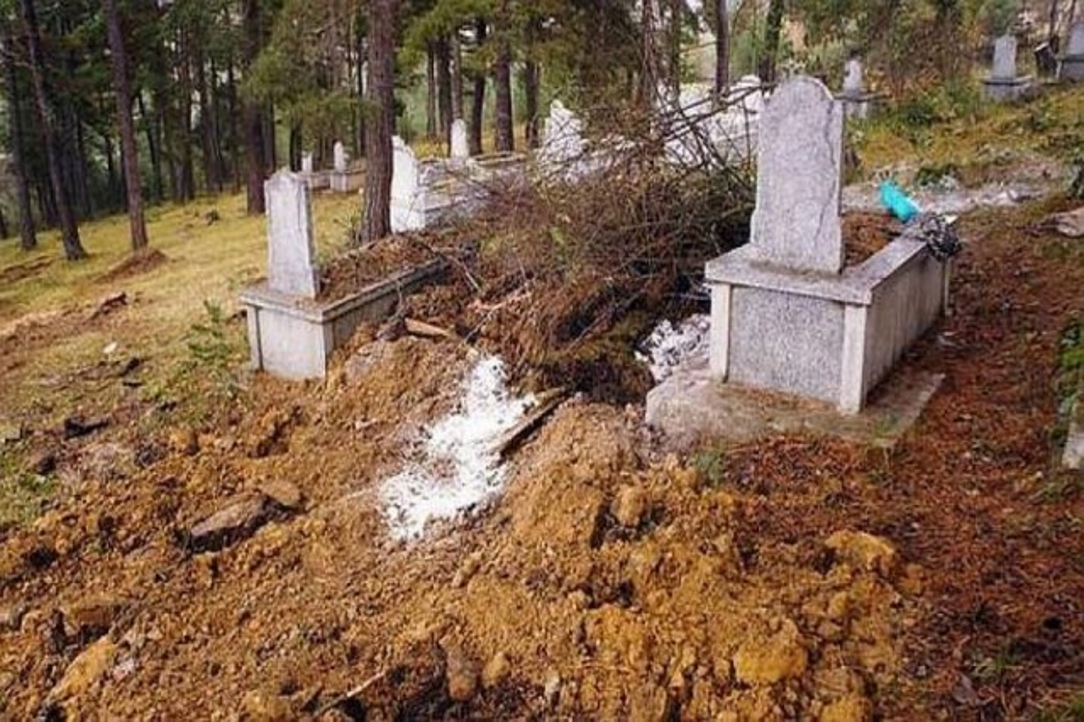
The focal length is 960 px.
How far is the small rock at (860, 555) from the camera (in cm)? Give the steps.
Opposite edges: (822, 542), (896, 564)
True size ≈ 33.5 cm
Apparent size = sqrt((896 - 822)^2 + (564 - 542)^2) = 77 px
Depth = focal length * true size / apparent size = 960 * 33.5 / 77 = 417.7 cm
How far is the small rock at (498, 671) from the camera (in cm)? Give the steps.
Opposite edges: (507, 656), (482, 683)
True size ≈ 15.4 cm
Apparent size = sqrt((507 - 482)^2 + (683 - 656)^2) = 37 px
Depth = focal length * true size / apparent size = 960 * 15.4 / 37 = 399.6 cm
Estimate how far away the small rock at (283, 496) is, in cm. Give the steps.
Opposite edges: (258, 486), (302, 505)
True size ≈ 30.3 cm
Apparent size = sqrt((302 - 258)^2 + (505 - 486)^2) = 48 px
Depth = focal length * true size / apparent size = 960 * 30.3 / 48 = 606.0 cm
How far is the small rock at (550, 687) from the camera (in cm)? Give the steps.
Opposite edges: (554, 670), (548, 705)
True size ≈ 14.2 cm
Apparent size = sqrt((554 - 548)^2 + (705 - 670)^2) = 36 px
Depth = focal length * true size / apparent size = 960 * 14.2 / 36 = 378.7 cm
